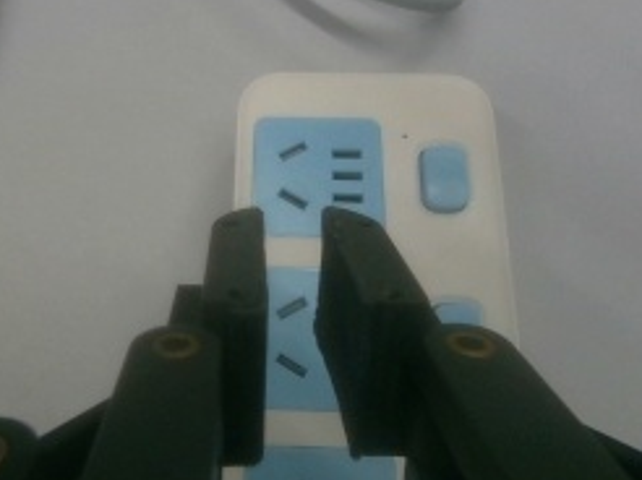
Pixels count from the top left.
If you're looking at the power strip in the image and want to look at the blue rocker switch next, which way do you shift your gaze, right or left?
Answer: Right.
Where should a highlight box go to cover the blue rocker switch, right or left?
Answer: Right.
